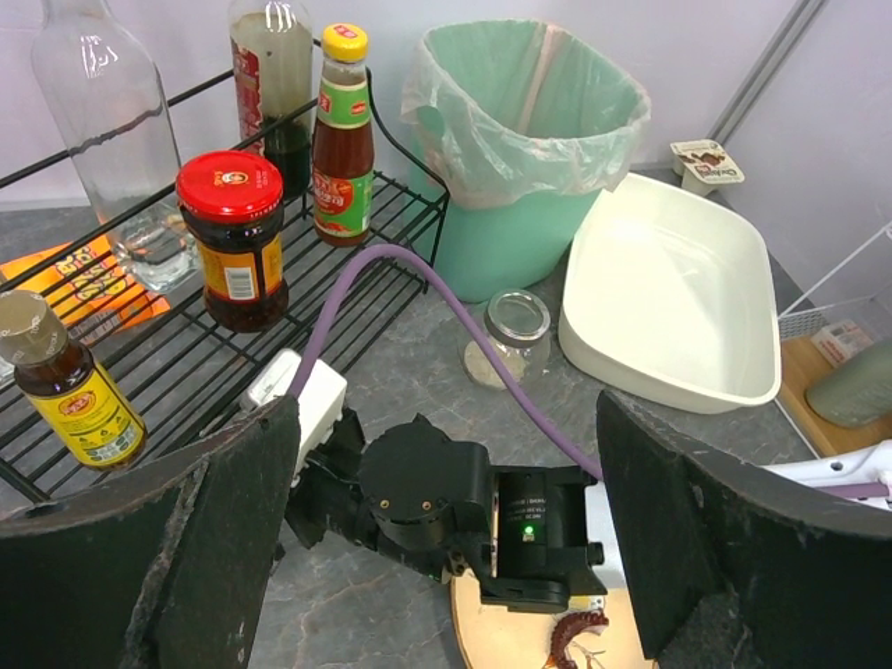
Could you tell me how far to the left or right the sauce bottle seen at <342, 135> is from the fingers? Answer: Left: 8.5 centimetres.
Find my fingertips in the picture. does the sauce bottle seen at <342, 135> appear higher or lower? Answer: Higher.
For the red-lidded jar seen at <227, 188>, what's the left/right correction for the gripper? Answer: Left: 14.3 centimetres.
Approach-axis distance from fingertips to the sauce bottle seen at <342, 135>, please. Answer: 31.8 centimetres.
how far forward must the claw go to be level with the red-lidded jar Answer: 21.9 centimetres.
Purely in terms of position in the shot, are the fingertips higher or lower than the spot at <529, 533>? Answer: Higher.
